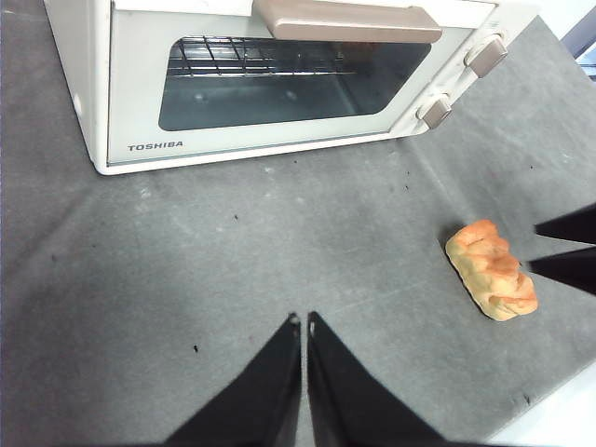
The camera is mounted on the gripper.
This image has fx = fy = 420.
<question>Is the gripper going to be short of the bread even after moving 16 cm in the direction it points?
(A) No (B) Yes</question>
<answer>(B)</answer>
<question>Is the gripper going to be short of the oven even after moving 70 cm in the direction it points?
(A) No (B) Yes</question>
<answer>(A)</answer>
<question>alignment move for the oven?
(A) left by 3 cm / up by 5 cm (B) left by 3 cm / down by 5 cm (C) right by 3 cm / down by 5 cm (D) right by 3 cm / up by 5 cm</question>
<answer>(A)</answer>
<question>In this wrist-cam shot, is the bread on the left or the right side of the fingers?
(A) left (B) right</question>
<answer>(B)</answer>
